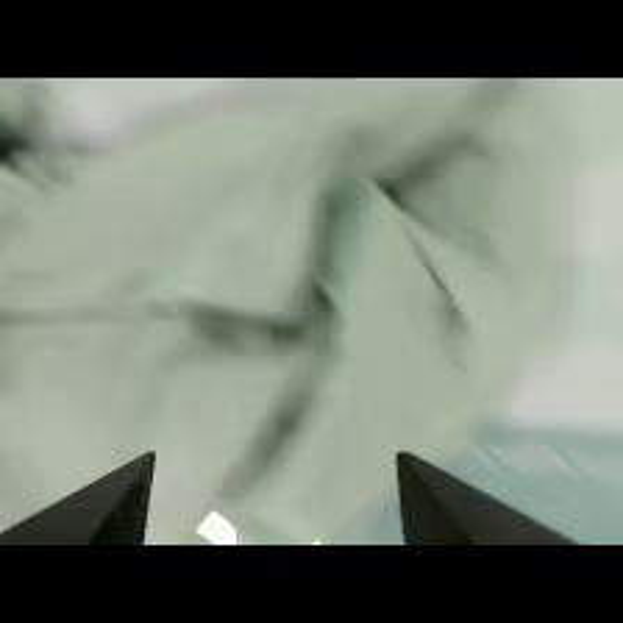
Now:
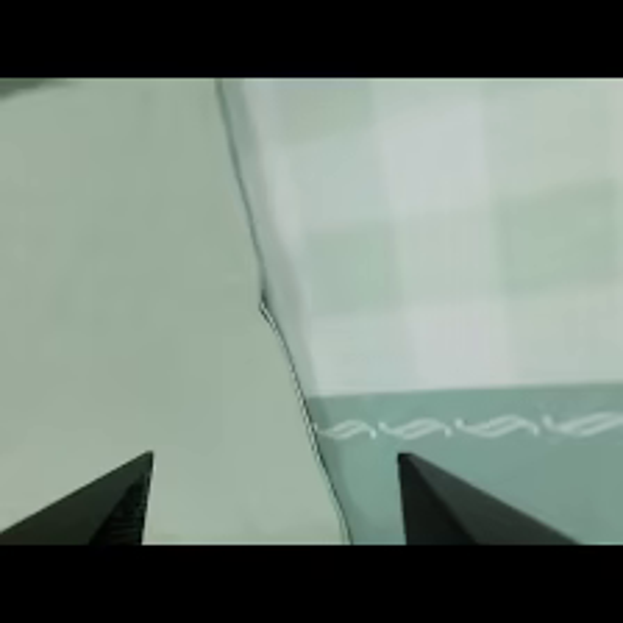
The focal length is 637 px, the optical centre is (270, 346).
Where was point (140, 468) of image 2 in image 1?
on the gripper
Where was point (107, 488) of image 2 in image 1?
on the gripper
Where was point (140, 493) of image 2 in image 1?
on the gripper
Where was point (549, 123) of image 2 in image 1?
out of view
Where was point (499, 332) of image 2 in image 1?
out of view
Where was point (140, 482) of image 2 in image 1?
on the gripper
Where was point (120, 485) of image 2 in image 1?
on the gripper
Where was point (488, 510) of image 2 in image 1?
on the gripper
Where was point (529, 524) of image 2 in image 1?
on the gripper
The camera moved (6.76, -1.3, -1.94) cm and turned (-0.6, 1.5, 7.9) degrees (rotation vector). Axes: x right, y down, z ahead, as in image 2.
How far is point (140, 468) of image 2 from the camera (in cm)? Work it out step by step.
Same point in image 1: it moves with the camera, so can't triangulate
Estimated depth ≈ 18.0 cm
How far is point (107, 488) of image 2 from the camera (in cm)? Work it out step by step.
Same point in image 1: it moves with the camera, so can't triangulate
Estimated depth ≈ 16.3 cm
